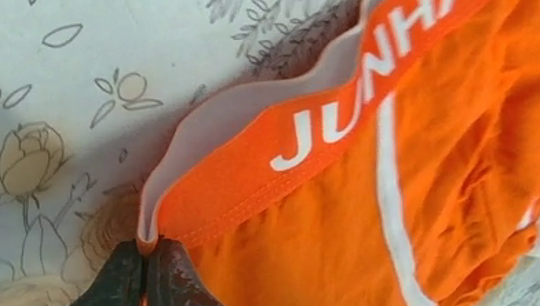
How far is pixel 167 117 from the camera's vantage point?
152 mm

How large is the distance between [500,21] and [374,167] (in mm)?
63

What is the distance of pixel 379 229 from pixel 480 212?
65mm

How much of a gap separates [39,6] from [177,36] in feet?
0.118

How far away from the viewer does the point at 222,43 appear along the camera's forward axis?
5.97 inches

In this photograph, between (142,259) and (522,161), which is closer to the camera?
(142,259)

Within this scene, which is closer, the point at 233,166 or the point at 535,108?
the point at 233,166

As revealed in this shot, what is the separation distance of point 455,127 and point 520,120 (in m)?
0.044

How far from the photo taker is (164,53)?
0.462ft

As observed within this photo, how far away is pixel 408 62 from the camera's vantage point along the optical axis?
19.2 centimetres

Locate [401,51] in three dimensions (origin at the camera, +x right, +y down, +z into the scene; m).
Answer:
(0.037, -0.030, 0.185)

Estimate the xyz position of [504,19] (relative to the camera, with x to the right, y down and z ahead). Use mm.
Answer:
(76, -44, 215)

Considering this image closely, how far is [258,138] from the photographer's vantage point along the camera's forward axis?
0.502 ft

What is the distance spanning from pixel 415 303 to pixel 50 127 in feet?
0.652

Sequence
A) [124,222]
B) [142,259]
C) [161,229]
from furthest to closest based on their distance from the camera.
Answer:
1. [124,222]
2. [161,229]
3. [142,259]

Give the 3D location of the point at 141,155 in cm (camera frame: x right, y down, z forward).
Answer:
(-3.4, 0.1, 15.2)

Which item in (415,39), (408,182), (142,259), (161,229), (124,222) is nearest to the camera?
(142,259)

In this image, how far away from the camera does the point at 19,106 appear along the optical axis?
0.401 ft

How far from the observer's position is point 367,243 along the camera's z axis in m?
0.222

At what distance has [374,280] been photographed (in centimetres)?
23.8

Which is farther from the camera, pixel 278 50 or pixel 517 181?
pixel 517 181

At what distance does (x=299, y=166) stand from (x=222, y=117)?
1.09 inches

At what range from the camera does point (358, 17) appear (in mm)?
181
